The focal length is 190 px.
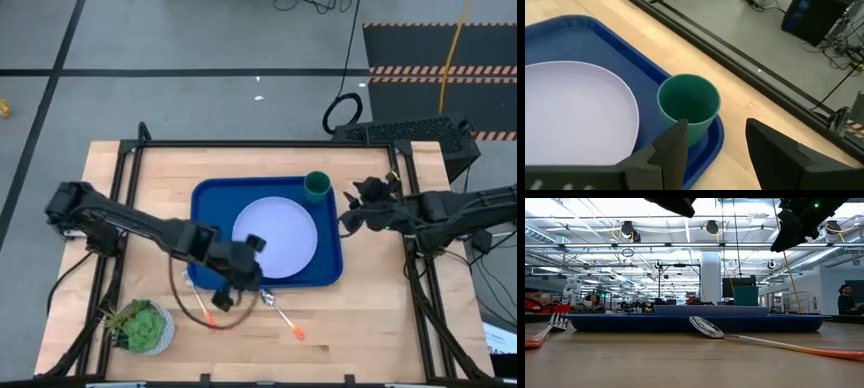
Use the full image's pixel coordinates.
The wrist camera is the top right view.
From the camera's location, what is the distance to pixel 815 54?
201.8 cm

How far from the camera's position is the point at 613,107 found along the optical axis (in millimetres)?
312

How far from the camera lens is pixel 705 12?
7.329 ft

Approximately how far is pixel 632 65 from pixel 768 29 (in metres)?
2.173

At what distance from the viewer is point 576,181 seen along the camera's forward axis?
35 mm

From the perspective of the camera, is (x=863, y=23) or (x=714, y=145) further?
(x=863, y=23)

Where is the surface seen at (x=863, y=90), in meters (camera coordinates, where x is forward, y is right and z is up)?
(1.734, 1.561, 0.042)

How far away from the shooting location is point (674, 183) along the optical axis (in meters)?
0.073

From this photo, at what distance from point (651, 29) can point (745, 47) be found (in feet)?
5.247

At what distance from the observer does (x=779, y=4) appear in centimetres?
254.5

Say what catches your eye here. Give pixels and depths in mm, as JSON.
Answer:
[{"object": "cup", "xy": [688, 105], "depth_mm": 295}]

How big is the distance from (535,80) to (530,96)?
0.090 ft

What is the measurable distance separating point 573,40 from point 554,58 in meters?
0.059

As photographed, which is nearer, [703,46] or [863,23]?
[703,46]

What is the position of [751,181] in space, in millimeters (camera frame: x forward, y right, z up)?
(283, 84, -128)

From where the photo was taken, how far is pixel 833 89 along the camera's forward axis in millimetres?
1636

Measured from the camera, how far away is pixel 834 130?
330 millimetres

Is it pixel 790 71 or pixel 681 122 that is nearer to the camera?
pixel 681 122
